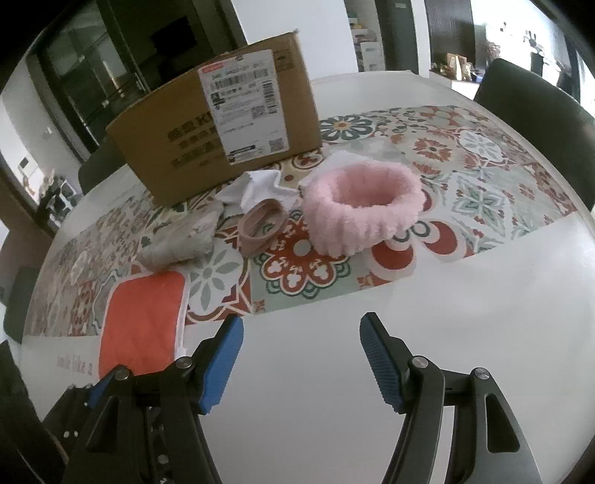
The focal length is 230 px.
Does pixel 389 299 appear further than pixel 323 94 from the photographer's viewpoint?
No

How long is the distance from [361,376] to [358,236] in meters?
0.088

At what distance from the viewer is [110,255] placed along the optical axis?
0.893 ft

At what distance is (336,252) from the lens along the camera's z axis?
0.164 meters

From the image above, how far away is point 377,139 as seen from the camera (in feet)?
0.846

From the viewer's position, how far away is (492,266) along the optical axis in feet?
0.453

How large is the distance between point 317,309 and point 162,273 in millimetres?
166

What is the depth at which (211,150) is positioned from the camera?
23.0 centimetres

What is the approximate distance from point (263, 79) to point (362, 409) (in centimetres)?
28.9

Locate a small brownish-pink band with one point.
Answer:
(260, 227)

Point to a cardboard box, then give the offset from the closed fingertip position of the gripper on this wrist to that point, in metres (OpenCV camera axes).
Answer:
(222,126), offset (-0.086, -0.177, 0.081)

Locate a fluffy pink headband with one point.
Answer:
[362, 205]

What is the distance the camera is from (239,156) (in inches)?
9.72

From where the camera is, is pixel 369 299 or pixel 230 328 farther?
pixel 369 299

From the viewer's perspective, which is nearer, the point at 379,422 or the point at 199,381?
the point at 199,381

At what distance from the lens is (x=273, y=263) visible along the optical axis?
18.9 centimetres

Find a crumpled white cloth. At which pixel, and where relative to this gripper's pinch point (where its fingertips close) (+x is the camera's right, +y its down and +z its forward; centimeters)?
(260, 190), offset (-4.1, -10.2, 9.1)

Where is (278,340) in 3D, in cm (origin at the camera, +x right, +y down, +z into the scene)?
(-1.6, 5.9, 15.3)

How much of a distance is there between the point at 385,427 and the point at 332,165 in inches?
9.54

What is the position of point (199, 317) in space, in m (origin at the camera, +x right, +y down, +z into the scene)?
(-0.086, 0.052, 0.177)

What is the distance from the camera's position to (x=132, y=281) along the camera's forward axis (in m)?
0.217
